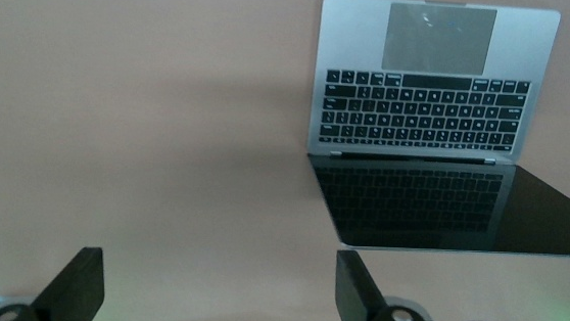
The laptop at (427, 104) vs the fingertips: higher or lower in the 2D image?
The laptop at (427, 104) is higher in the 2D image.
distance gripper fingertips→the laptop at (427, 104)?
The fingertips are 44.5 centimetres from the laptop at (427, 104).
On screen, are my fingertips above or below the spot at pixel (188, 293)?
In the picture, the fingertips are above the spot at pixel (188, 293).
